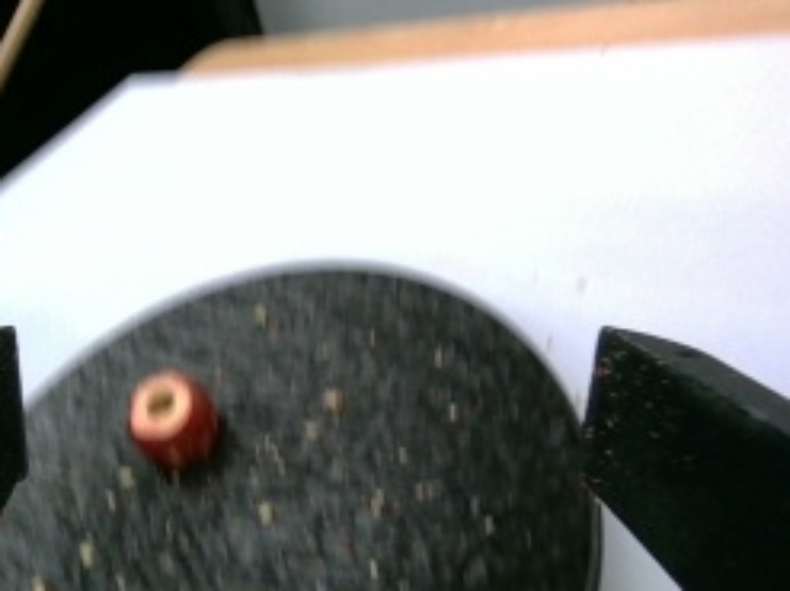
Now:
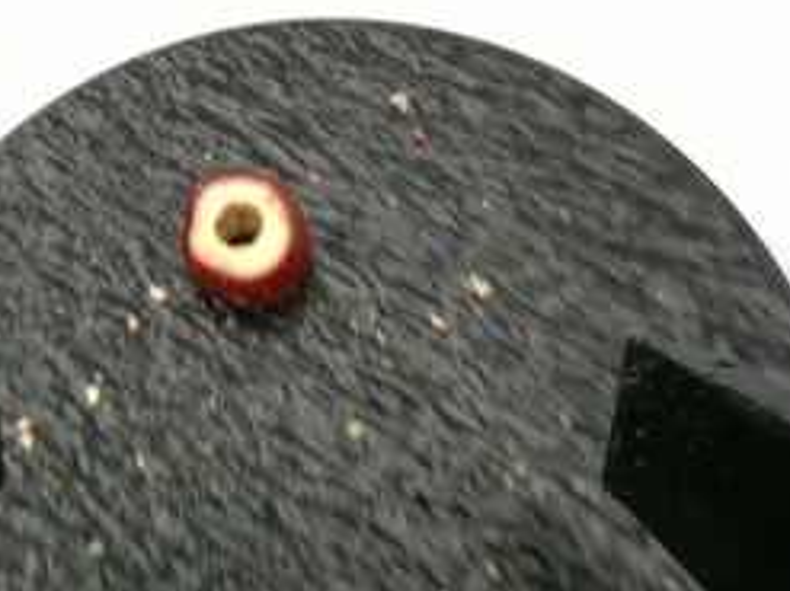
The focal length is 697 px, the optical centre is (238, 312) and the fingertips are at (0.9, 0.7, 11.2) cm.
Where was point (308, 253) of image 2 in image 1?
[212, 414]
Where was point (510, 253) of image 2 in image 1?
[348, 373]
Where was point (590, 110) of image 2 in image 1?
[370, 278]
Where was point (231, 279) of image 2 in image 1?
[161, 441]
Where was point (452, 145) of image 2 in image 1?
[298, 328]
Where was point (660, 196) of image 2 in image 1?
[423, 308]
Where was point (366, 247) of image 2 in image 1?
[259, 410]
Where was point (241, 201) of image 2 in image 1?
[161, 390]
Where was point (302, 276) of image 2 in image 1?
[213, 431]
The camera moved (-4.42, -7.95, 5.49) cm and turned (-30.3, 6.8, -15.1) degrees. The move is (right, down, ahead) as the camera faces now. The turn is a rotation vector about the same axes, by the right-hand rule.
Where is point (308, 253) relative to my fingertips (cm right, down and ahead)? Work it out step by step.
Same point in image 1: (212, 414)
Lens distortion: small
Corrected for the turn = (212, 414) rotated by (30.3, -6.8, 15.1) degrees = (147, 10)
Shift in y = 10 − 253 = -243 px
Pixels from centre = 10 − 312 = -302 px
Depth = (focal length × move down − pixels from centre × move ahead) / shift = (697 × (-7.95) − (-302) × 5.49) / (-243) = (-5541.15 − (-1657.98)) / (-243) = -3883.17 / (-243) = 16.0 cm
Right of the camera = (x − centre x) × depth / focal length = (308 − 238) × 16.0 / 697 = 1.6 cm
Down from the camera = (y − centre y) × depth / focal length = (253 − 312) × 16.0 / 697 = -1.4 cm
Offset = (right, down, depth) − fingertips = (1.6, -1.4, 16.0) − (0.9, 0.7, 11.2) = (0.7, -2.1, 4.8) cm
Would the fingertips close on that exact spot? no
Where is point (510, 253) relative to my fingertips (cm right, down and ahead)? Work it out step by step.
Same point in image 1: (348, 373)
Lens distortion: small
Corrected for the turn = (348, 373) rotated by (30.3, -6.8, 15.1) degrees = (300, 7)
Shift in y = 7 − 253 = -246 px
Pixels from centre = 7 − 312 = -305 px
Depth = (focal length × move down − pixels from centre × move ahead) / shift = (697 × (-7.95) − (-305) × 5.49) / (-246) = (-5541.15 − (-1674.45)) / (-246) = -3866.7 / (-246) = 15.7 cm
Right of the camera = (x − centre x) × depth / focal length = (510 − 238) × 15.7 / 697 = 6.1 cm
Down from the camera = (y − centre y) × depth / focal length = (253 − 312) × 15.7 / 697 = -1.3 cm
Offset = (right, down, depth) − fingertips = (6.1, -1.3, 15.7) − (0.9, 0.7, 11.2) = (5.2, -2.0, 4.5) cm
Would the fingertips close on that exact spot? no
